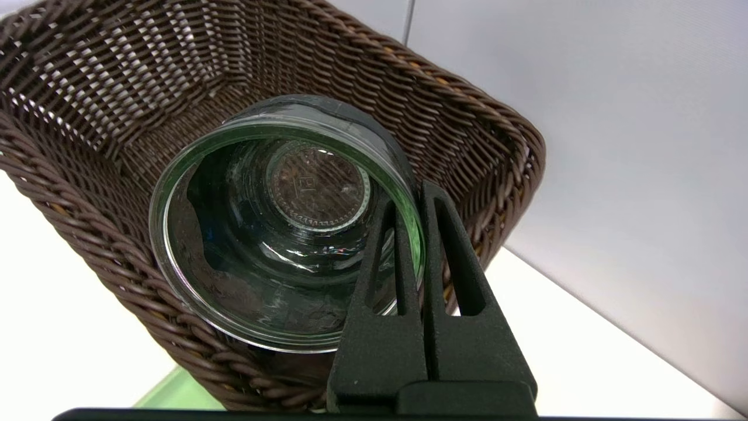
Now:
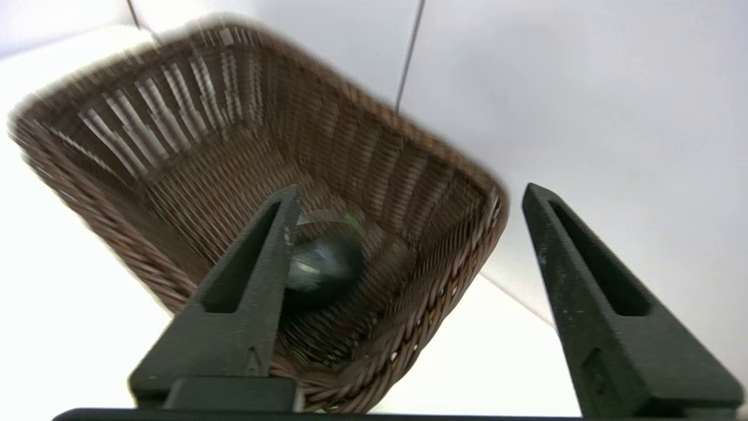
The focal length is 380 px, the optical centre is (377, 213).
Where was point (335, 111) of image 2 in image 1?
[331, 50]
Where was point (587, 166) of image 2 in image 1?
[655, 94]
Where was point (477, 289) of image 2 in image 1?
[503, 261]
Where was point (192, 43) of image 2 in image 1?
out of view
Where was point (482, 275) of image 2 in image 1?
[511, 244]
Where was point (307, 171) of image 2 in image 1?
hidden
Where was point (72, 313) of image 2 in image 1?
[36, 292]
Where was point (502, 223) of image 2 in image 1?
[537, 174]
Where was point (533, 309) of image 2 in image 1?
[568, 287]
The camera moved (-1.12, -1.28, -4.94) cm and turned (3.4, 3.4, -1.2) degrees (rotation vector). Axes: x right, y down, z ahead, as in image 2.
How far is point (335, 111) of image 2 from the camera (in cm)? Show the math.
In image 1: (331, 50)
Lens distortion: small
Without the rotation = (331, 50) rotated by (-3.4, -3.4, 1.2) degrees = (312, 74)
Shift in y = 74 − 111 = -37 px
Pixels from centre = 74 − 213 = -139 px
Depth = (focal length × move down − pixels from centre × move ahead) ÷ shift = (380 × (-1.28) − (-139) × (-4.94)) ÷ (-37) = (-486.4 − 686.66) ÷ (-37) = -1173.06 ÷ (-37) = 31.7 cm
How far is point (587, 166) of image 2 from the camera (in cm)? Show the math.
In image 1: (655, 94)
Lens distortion: small
Without the rotation = (655, 94) rotated by (-3.4, -3.4, 1.2) degrees = (620, 128)
Shift in y = 128 − 166 = -38 px
Pixels from centre = 128 − 213 = -85 px
Depth = (focal length × move down − pixels from centre × move ahead) ÷ shift = (380 × (-1.28) − (-85) × (-4.94)) ÷ (-38) = (-486.4 − 419.9) ÷ (-38) = -906.3 ÷ (-38) = 23.8 cm
